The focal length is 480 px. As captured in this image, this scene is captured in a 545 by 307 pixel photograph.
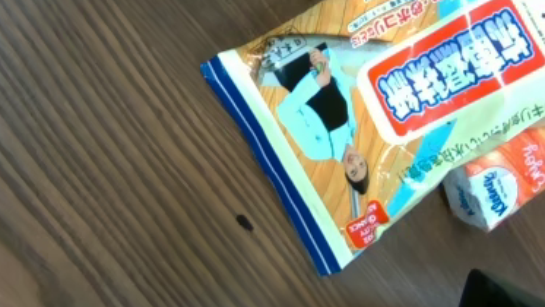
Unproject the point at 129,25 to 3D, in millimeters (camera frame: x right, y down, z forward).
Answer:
(-73, -65, 234)

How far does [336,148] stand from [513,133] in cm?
9.3

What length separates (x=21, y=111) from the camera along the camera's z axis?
22.6 centimetres

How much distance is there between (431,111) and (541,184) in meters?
0.092

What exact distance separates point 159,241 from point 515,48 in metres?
0.213

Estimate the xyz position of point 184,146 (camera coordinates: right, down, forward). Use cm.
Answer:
(-4.8, -0.4, 25.7)

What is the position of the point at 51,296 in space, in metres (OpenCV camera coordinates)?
(-0.120, 0.078, 0.251)

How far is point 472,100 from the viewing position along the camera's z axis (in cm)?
25.5

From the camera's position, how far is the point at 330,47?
9.76 inches

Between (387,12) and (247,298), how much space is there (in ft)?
0.598

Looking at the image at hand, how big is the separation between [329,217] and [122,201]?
0.368 ft

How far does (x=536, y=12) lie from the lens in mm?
252

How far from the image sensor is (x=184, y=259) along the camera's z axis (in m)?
0.271

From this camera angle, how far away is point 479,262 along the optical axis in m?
0.339

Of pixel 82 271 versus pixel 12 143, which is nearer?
pixel 12 143

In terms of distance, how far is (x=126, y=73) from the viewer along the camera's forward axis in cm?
23.8

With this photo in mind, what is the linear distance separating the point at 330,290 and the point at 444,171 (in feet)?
0.337

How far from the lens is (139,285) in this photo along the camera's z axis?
0.266 metres

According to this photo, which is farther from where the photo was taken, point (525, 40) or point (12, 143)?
point (525, 40)

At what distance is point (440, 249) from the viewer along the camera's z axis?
0.326 meters

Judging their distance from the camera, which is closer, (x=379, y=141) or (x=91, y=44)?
(x=91, y=44)
